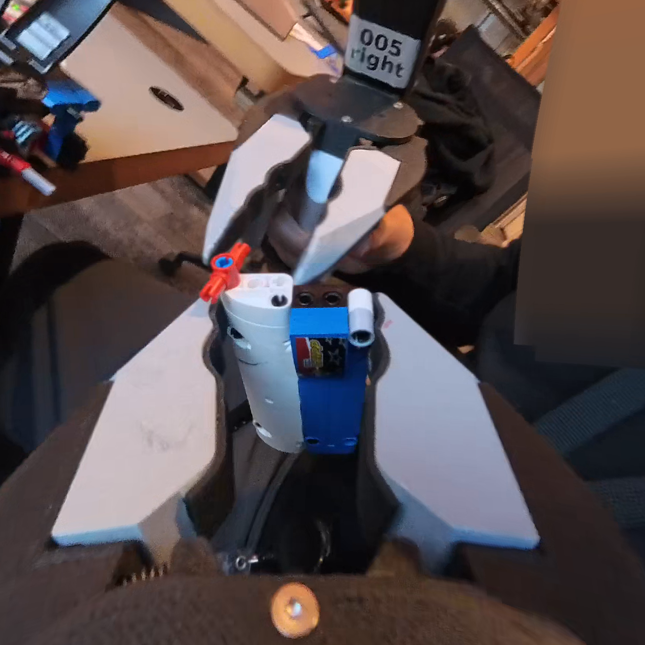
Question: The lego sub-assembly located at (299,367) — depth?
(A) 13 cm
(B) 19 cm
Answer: A

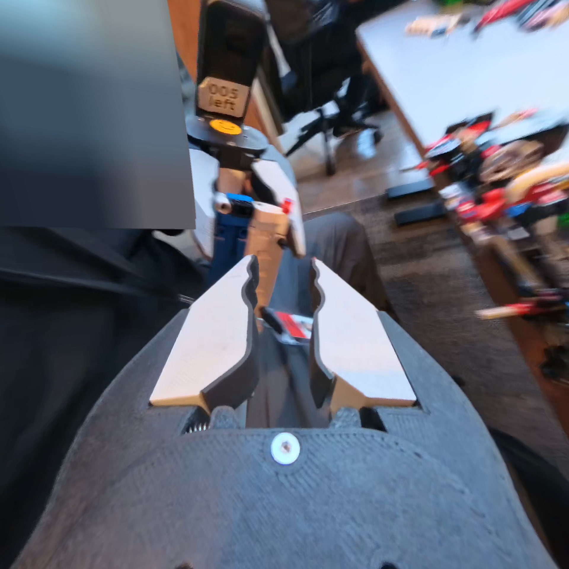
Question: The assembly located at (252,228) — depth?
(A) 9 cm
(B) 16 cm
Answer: B

